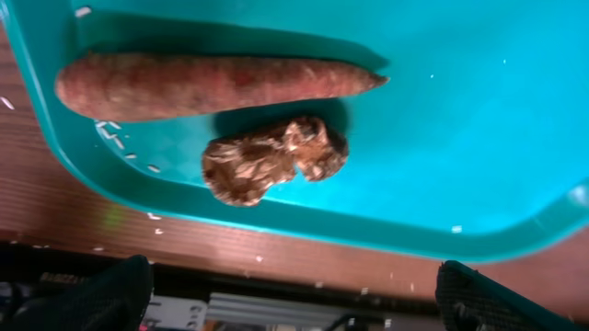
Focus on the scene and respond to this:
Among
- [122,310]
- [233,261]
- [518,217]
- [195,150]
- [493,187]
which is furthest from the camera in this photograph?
[233,261]

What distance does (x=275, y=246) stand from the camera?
234mm

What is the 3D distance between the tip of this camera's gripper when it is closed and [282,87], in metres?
0.066

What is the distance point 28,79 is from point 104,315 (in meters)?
0.099

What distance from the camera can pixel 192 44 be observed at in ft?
0.392

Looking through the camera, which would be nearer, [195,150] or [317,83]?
[317,83]

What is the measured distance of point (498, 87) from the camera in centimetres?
13.3

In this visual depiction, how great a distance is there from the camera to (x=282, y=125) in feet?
0.442

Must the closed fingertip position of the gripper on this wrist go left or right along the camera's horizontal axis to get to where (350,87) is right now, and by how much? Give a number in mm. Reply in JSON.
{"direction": "right", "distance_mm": 22}

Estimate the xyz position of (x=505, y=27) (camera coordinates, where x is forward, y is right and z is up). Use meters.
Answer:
(0.115, 0.082, 0.054)

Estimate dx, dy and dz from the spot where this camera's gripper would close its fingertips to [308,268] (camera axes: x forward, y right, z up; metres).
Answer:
(0.164, 0.012, -0.055)

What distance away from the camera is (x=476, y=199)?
189mm

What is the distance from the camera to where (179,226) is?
8.45 inches

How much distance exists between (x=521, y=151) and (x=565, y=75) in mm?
44

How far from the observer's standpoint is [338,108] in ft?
0.463

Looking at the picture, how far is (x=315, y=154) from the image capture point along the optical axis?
0.140 m

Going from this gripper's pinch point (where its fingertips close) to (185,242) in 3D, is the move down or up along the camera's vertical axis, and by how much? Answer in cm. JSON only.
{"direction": "down", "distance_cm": 2.5}

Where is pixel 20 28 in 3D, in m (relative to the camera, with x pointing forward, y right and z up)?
(0.103, -0.095, 0.048)

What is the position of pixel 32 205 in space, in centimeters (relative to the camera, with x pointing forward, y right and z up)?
(19.7, -17.5, -2.6)

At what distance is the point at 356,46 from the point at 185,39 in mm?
68

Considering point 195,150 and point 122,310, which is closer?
point 122,310

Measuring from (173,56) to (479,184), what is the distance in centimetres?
17.8

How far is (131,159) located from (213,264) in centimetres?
12.7

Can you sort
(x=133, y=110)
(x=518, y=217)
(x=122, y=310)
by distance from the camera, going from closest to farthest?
(x=122, y=310), (x=133, y=110), (x=518, y=217)

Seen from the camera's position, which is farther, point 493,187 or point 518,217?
point 518,217

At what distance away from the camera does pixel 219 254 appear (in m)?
0.242

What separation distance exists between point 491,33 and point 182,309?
27.6cm
